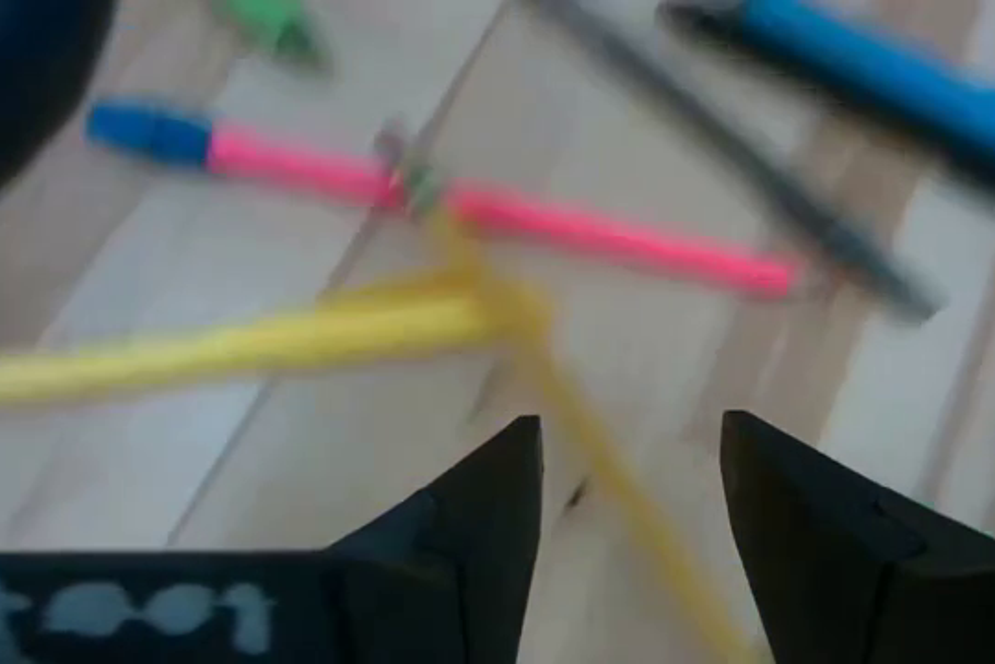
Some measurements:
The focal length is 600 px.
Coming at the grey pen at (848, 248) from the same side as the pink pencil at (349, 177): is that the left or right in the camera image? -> left
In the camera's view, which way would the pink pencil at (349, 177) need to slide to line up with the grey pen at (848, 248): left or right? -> right
